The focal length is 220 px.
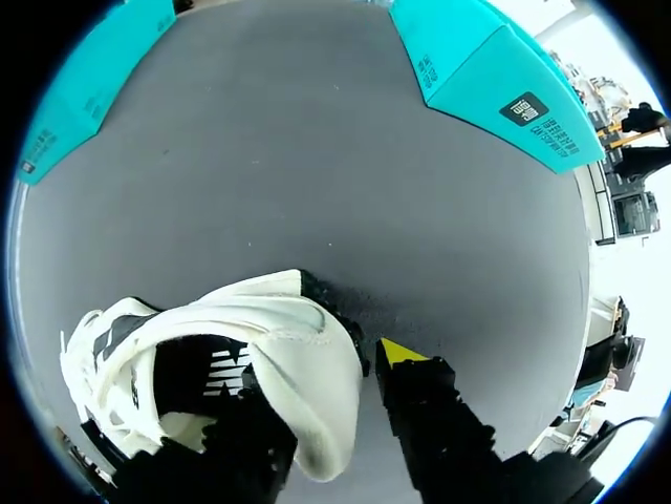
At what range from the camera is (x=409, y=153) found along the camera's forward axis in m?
0.182

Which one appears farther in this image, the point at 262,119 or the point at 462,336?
the point at 462,336

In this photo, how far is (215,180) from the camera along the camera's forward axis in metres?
0.141

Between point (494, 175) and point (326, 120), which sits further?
point (494, 175)

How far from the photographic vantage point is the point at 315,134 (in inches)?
6.37

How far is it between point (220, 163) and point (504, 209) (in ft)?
0.979

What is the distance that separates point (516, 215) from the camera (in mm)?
219

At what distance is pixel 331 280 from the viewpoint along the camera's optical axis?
0.160m

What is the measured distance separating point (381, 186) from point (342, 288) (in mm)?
88

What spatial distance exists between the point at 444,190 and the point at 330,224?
4.49 inches

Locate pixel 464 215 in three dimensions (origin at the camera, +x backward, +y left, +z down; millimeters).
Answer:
(-194, -114, -42)

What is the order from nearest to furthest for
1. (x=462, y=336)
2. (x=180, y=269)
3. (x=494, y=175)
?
1. (x=180, y=269)
2. (x=462, y=336)
3. (x=494, y=175)

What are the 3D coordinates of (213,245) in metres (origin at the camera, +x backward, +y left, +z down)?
(-0.140, 0.101, -0.010)

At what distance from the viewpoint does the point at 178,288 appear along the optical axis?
13.1 centimetres

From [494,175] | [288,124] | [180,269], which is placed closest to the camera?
[180,269]

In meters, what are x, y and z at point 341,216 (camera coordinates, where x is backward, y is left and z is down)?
(-0.164, 0.007, -0.031)

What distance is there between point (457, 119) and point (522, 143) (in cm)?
12.7

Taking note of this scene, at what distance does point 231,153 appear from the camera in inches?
5.69

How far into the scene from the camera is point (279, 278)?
0.124m

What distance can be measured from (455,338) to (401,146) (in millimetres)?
189

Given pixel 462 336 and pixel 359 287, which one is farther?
pixel 462 336

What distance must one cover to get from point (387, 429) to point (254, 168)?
10.31 inches

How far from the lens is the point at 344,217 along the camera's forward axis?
16.5cm
